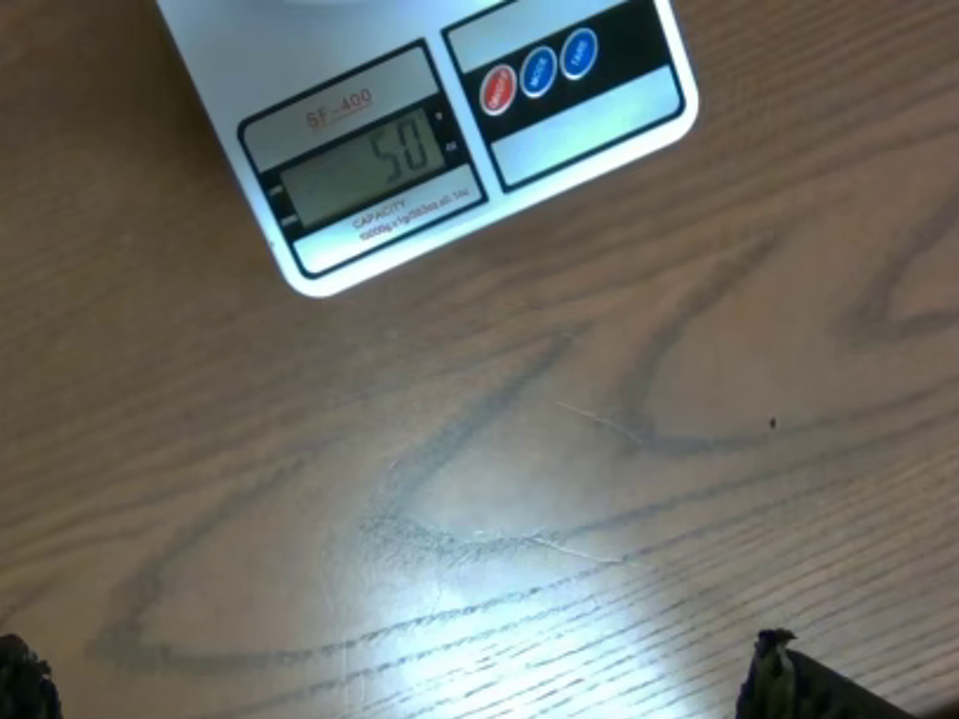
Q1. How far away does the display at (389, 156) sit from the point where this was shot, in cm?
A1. Around 25.1 cm.

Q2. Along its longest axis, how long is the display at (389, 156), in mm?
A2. It measures roughly 52 mm.

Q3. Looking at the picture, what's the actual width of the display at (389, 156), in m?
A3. Approximately 0.020 m.

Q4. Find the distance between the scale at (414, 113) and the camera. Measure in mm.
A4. The scale at (414, 113) sits about 249 mm away.

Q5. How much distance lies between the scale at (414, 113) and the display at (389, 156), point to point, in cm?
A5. It's about 1.6 cm.

